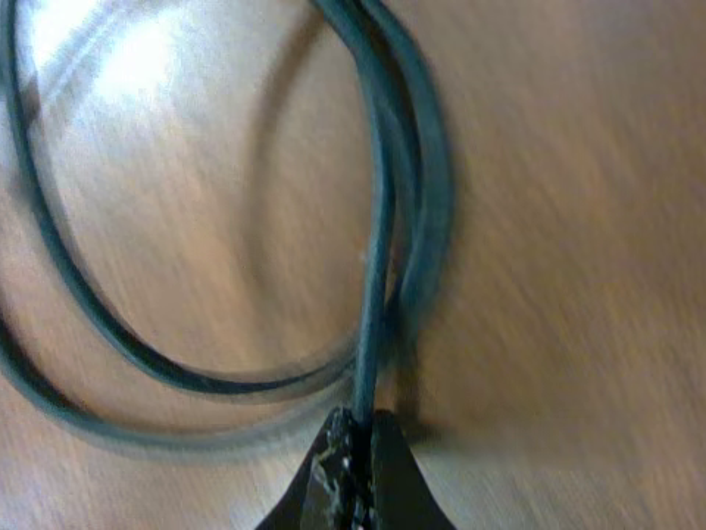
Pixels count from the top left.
The z-distance from the camera to pixel x=574, y=175 is 9 centimeters.
By my estimate, pixel x=237, y=482 is 11 centimeters from the camera.
In this image, the depth of pixel x=8, y=267 is roughly 11 centimeters.
From where the picture was taken, pixel x=559, y=446 is about 9 centimeters away.
Pixel x=218, y=230 and pixel x=597, y=220 sit about 8 centimeters from each other.
